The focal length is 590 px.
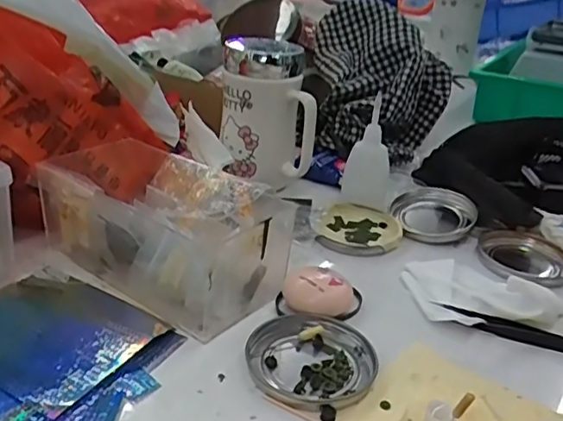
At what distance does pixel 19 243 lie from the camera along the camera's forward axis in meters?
0.46

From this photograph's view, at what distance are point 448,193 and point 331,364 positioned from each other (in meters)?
0.28

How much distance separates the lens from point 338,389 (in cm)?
34.5

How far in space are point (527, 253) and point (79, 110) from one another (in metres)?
0.40

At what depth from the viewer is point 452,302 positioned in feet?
1.42

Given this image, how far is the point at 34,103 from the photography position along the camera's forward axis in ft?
1.34

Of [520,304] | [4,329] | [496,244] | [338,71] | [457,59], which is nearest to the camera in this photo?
[4,329]

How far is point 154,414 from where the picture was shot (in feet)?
1.05

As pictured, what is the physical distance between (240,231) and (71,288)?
14.3 centimetres

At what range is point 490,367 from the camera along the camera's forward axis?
39.0 centimetres

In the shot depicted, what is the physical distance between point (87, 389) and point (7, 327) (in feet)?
0.27

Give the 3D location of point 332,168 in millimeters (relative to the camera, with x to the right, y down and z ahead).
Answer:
(53, -44, 619)

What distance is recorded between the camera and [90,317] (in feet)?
1.28

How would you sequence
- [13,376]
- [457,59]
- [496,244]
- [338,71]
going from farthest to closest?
1. [457,59]
2. [338,71]
3. [496,244]
4. [13,376]

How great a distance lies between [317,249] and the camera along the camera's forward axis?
19.41 inches

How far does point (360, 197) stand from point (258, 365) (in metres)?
0.27

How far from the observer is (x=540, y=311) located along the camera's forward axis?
410 millimetres

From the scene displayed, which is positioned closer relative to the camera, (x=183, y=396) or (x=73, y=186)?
(x=183, y=396)

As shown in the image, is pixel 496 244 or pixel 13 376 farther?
pixel 496 244

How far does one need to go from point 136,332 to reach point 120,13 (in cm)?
57.7

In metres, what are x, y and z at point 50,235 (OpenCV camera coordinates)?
(-0.180, 0.020, 0.462)

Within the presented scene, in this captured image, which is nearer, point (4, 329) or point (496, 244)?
point (4, 329)

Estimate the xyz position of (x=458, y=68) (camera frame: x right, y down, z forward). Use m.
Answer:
(0.378, -0.304, 1.267)
